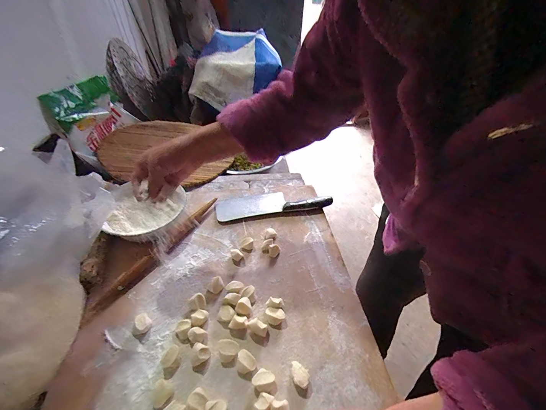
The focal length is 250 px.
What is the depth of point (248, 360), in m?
0.37
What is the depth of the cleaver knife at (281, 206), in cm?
63.4
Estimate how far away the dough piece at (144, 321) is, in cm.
40.6
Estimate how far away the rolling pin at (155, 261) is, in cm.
51.4
